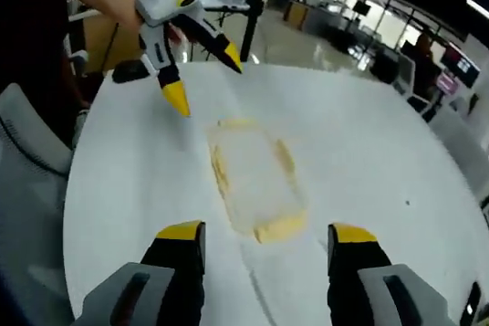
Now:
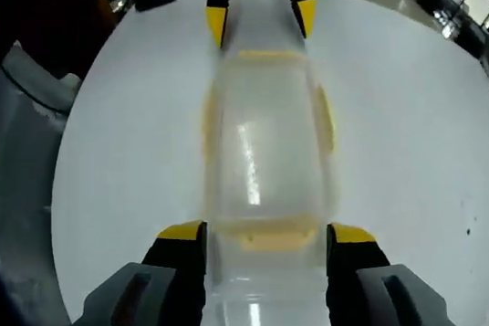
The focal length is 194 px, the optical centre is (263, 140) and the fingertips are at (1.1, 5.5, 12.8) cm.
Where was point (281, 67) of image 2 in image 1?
[246, 129]
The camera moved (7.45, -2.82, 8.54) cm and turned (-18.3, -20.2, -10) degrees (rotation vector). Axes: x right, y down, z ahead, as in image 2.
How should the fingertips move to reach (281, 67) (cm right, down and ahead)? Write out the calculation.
In image 1: (246, 129)
Lens distortion: small
With the camera's turn undone = (246, 129) rotated by (18.3, 20.2, 10) degrees = (326, 65)
Parallax in x = 326 − 281 = 45 px
Pixels from centre = 326 − 263 = 63 px
Depth = (focal length × move right − pixels from centre × move ahead) ÷ parallax = (194 × 7.45 − 63 × 8.54) ÷ 45 = (1445.3 − 538.02) ÷ 45 = 907.28 ÷ 45 = 20.2 cm
Right of the camera ≈ 2.0 cm
Down from the camera ≈ -8.1 cm
Offset = (right, down, depth) − fingertips = (2.0, -8.1, 20.2) − (1.1, 5.5, 12.8) = (0.9, -13.6, 7.4) cm
Between the fingers? no
